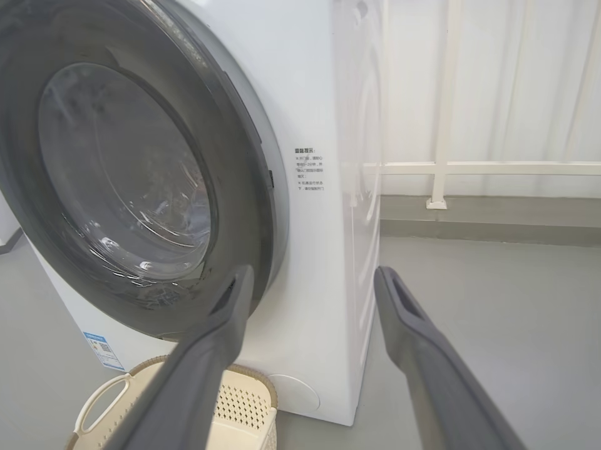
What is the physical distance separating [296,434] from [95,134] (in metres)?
0.615

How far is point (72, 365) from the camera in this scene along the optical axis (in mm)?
761

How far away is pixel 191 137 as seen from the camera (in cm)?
34.3

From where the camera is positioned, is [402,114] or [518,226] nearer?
[518,226]

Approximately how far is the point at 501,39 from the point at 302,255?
1164 mm

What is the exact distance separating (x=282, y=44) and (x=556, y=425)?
74.3cm

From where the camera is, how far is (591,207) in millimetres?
1118

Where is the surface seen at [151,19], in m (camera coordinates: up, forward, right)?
(0.191, 0.293, -0.138)

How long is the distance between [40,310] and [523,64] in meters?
1.825

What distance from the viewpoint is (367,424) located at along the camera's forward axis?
55.1 cm

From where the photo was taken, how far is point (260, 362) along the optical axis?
1.713ft

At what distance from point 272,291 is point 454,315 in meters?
0.600

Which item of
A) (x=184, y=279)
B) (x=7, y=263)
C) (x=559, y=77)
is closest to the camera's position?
(x=184, y=279)

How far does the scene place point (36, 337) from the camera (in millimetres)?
867

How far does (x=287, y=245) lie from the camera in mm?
394

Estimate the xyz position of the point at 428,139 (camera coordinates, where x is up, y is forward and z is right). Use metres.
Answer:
(0.348, 1.268, 0.518)

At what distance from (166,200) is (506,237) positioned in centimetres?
114.8

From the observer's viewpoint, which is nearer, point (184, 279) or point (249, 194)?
point (249, 194)

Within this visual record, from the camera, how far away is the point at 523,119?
3.660 feet

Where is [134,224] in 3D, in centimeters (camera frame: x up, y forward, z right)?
(0.2, 54.2, -29.3)

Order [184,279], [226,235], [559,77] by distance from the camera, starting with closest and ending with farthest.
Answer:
1. [226,235]
2. [184,279]
3. [559,77]

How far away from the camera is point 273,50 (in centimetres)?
30.7
